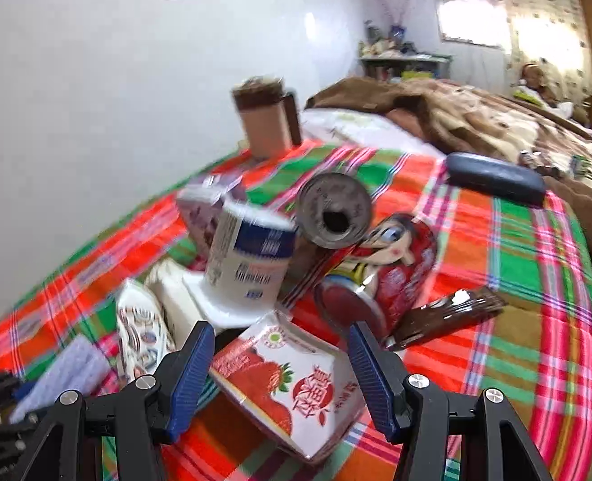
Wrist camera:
Is the surface at (268, 60) nearer the camera than the surface at (59, 338), or is it the reverse?
surface at (59, 338)

Please compute the straight-line distance between the surface at (428, 463) and the surface at (303, 360). Use centimetres. Leave out the unit.
8.4

How far is the surface at (303, 360) from where the picture was taken in centimetres? Leave out the unit.
12.0

What's the depth to the surface at (390, 159) in centimetres? Leave out the unit.
36.9

What's the camera depth reading for the surface at (281, 22) in centimetres? Leave out the unit.
130.7

Depth to the surface at (460, 280), please. Use centimetres. Leave out the unit.
18.1

distance from camera to the surface at (428, 463) in centimetres? Leave out the unit.
4.2

